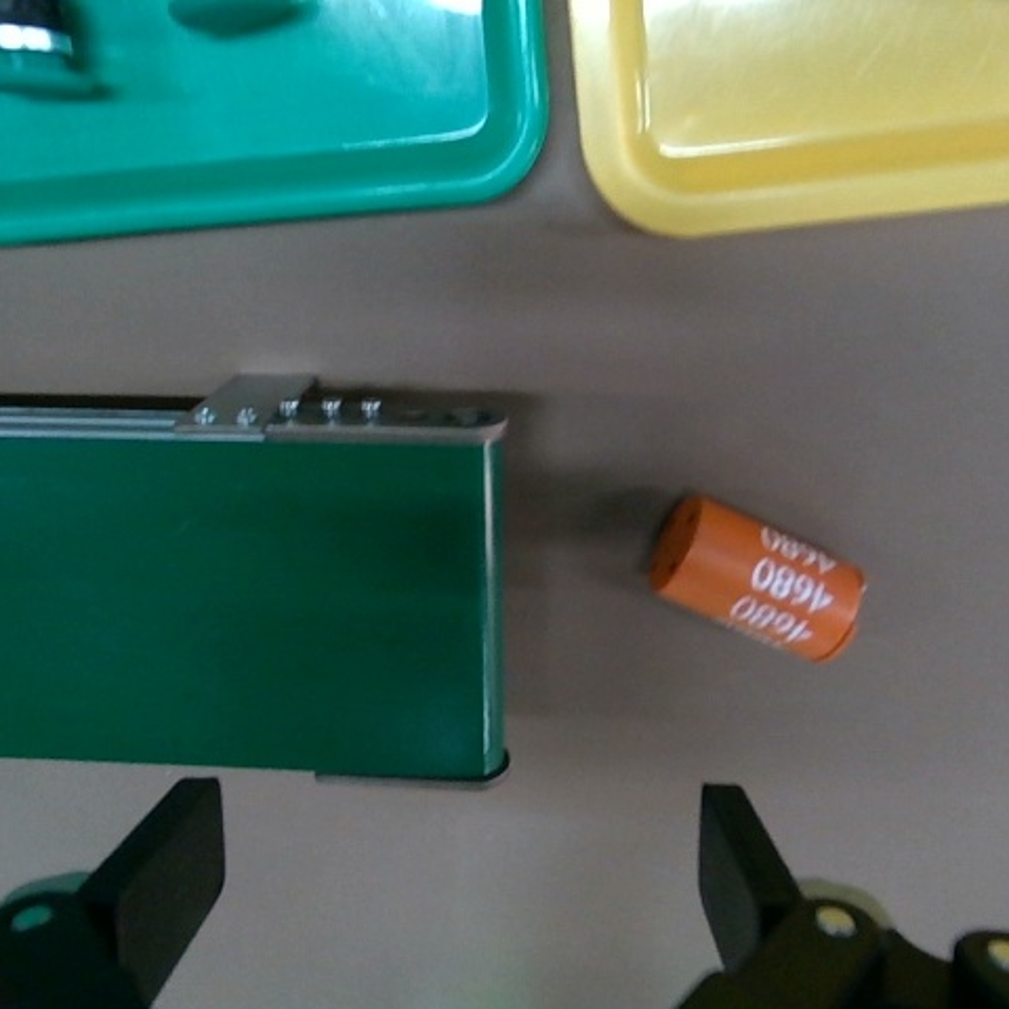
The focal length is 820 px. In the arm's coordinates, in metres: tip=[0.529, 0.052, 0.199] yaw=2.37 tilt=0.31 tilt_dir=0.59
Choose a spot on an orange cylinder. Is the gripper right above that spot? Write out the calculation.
Orange cylinder: at (772, 587)
Spot straight below the gripper: (523, 454)
Error right in the picture ~ 0.102 m
Error up in the picture ~ -0.042 m
Picture right, in the arm's axes = (cos(yaw), sin(yaw)) = (cos(2.37), sin(2.37)) = (-0.717, 0.697)
Picture up, in the arm's axes = (-sin(yaw), cos(yaw)) = (-0.697, -0.717)
Move = error right * picture right + error up * picture up = 0.102 * (-0.717, 0.697) + (-0.042) * (-0.697, -0.717) = (-0.044, 0.101) m
Goal = tip + move = (0.529, 0.052) + (-0.044, 0.101) = (0.485, 0.153) m
Distance to move = sqrt((-0.044)**2 + 0.101**2) = 0.110 m
Lined up (within 0.02 m)? 0.110 >= 0.02, so no
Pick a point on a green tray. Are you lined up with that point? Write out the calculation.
Green tray: at (352, 106)
Spot straight below the gripper: (523, 454)
Error right in the picture ~ -0.061 m
Error up in the picture ~ 0.136 m
Picture right, in the arm's axes = (cos(yaw), sin(yaw)) = (cos(2.37), sin(2.37)) = (-0.717, 0.697)
Picture up, in the arm's axes = (-sin(yaw), cos(yaw)) = (-0.697, -0.717)
Move = error right * picture right + error up * picture up = -0.061 * (-0.717, 0.697) + 0.136 * (-0.697, -0.717) = (-0.051, -0.140) m
Goal = tip + move = (0.529, 0.052) + (-0.051, -0.140) = (0.478, -0.088) m
Distance to move = sqrt((-0.051)**2 + (-0.140)**2) = 0.149 m
Lined up (within 0.02 m)? 0.149 >= 0.02, so no
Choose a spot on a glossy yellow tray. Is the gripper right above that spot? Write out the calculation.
Glossy yellow tray: at (734, 114)
Spot straight below the gripper: (523, 454)
Error right in the picture ~ 0.077 m
Error up in the picture ~ 0.132 m
Picture right, in the arm's axes = (cos(yaw), sin(yaw)) = (cos(2.37), sin(2.37)) = (-0.717, 0.697)
Picture up, in the arm's axes = (-sin(yaw), cos(yaw)) = (-0.697, -0.717)
Move = error right * picture right + error up * picture up = 0.077 * (-0.717, 0.697) + 0.132 * (-0.697, -0.717) = (-0.147, -0.041) m
Goal = tip + move = (0.529, 0.052) + (-0.147, -0.041) = (0.382, 0.011) m
Distance to move = sqrt((-0.147)**2 + (-0.041)**2) = 0.153 m
Lined up (within 0.02 m)? 0.153 >= 0.02, so no
